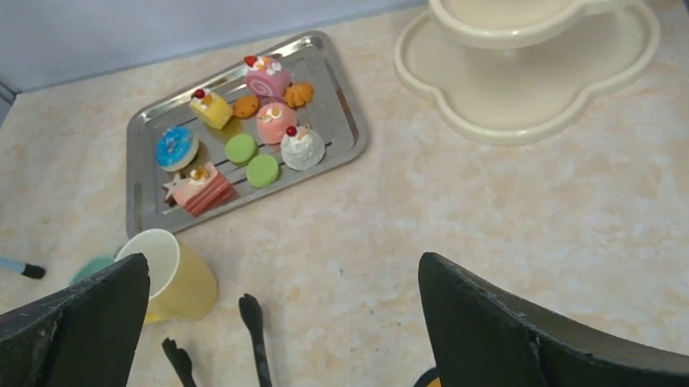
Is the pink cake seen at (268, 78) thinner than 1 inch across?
no
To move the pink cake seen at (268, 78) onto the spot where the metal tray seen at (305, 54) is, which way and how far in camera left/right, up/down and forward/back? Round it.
right by 2 inches / up by 2 inches / forward by 2 inches
